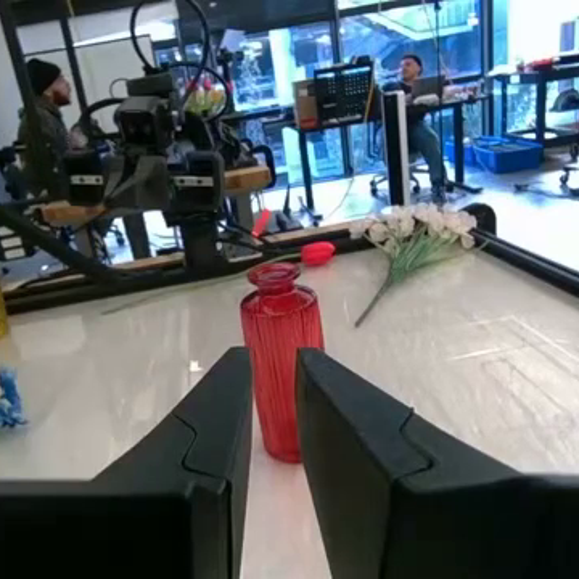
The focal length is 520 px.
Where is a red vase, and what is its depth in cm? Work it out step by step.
Pixel: (280, 361)
Endpoints: (274, 262), (297, 462)
Apparent size = √((297 − 274)² + (462 − 262)²) = 201 px
True size ≈ 13.8 cm
Depth = focal length × true size ÷ apparent size = 520 × 13.8 ÷ 201 = 35.7 cm
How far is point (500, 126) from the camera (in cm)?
497.4
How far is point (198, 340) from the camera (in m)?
0.577
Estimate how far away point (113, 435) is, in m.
0.429
